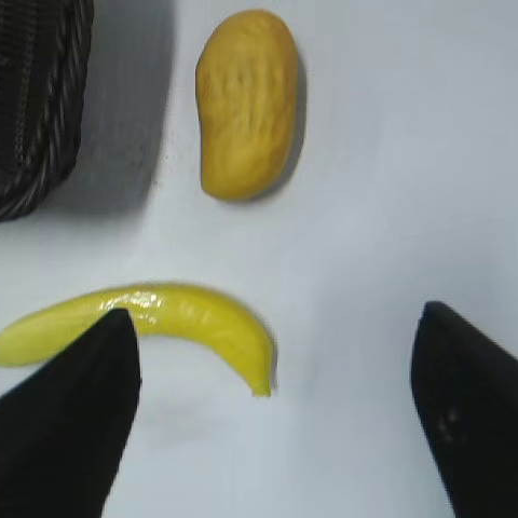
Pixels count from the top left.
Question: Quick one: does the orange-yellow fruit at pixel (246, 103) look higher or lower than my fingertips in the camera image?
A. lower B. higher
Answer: B

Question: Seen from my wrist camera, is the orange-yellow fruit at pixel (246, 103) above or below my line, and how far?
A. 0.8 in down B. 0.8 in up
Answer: B

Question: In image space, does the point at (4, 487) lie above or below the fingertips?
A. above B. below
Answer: B

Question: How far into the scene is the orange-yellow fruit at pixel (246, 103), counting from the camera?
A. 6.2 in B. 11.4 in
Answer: B

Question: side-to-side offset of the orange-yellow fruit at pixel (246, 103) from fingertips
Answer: 0.5 in to the left

